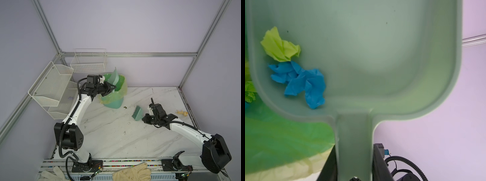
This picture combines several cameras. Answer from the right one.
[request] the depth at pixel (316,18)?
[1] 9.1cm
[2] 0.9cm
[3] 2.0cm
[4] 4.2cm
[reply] [1] 9.1cm
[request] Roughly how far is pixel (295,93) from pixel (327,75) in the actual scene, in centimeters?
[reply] 3.0cm
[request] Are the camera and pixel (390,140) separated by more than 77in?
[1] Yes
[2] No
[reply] [2] No
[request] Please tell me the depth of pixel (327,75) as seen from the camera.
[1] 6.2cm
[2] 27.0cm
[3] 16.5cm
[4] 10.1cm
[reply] [4] 10.1cm
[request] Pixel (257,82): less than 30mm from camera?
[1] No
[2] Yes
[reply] [1] No
